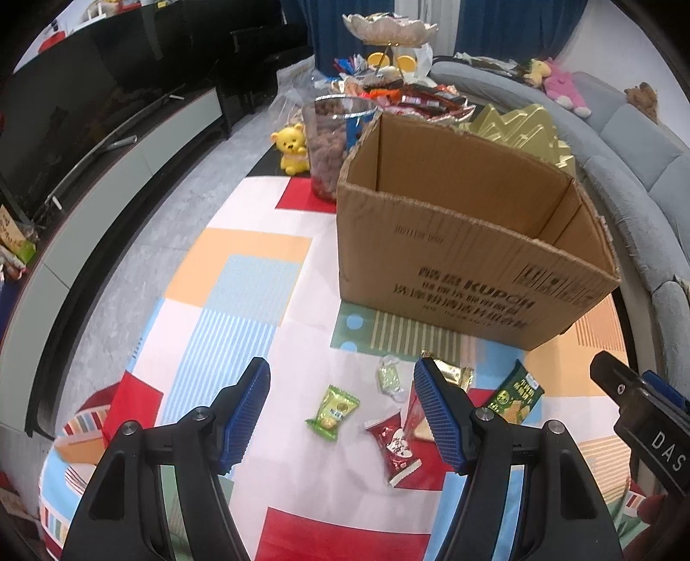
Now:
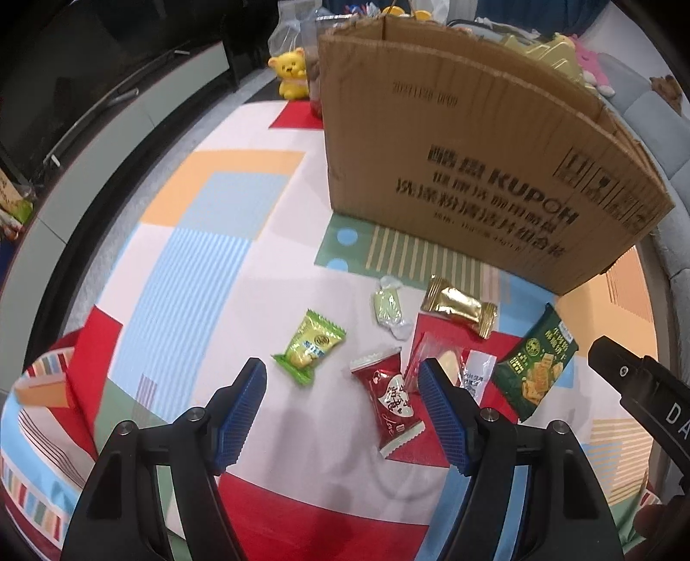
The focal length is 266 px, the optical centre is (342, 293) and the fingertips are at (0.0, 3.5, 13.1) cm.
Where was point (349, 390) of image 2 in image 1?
[364, 441]
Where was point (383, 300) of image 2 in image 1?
[385, 373]
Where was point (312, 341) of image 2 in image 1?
[335, 408]
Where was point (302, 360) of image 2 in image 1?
[330, 423]
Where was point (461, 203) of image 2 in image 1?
[443, 300]
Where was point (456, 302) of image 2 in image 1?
[440, 371]
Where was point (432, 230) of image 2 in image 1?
[421, 315]
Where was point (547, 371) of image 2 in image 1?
[516, 414]
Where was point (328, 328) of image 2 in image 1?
[346, 397]
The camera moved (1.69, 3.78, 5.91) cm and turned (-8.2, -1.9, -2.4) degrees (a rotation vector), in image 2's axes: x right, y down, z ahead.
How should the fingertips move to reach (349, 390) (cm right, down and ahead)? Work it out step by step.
Same point in image 1: (364, 441)
Lens distortion: too large to triangulate
Depth by eye ≈ 16.8 cm
Right of the camera ≈ 0.5 cm
Down from the camera ≈ 6.4 cm
Offset = (right, down, depth) − fingertips = (0.5, 6.4, 16.8) − (0.0, 3.5, 13.1) = (0.5, 2.9, 3.7) cm
If I closed now, would that point be between the fingertips? no
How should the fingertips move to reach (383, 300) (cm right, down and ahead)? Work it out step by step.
Same point in image 1: (385, 373)
Lens distortion: too large to triangulate
Depth by eye ≈ 18.1 cm
Right of the camera = (x − centre x) × depth / focal length = (383 − 342) × 18.1 / 266 = 2.8 cm
Down from the camera = (y − centre y) × depth / focal length = (300 − 293) × 18.1 / 266 = 0.5 cm
Offset = (right, down, depth) − fingertips = (2.8, 0.5, 18.1) − (0.0, 3.5, 13.1) = (2.8, -3.0, 5.0) cm
If I closed now, would that point be between the fingertips? no
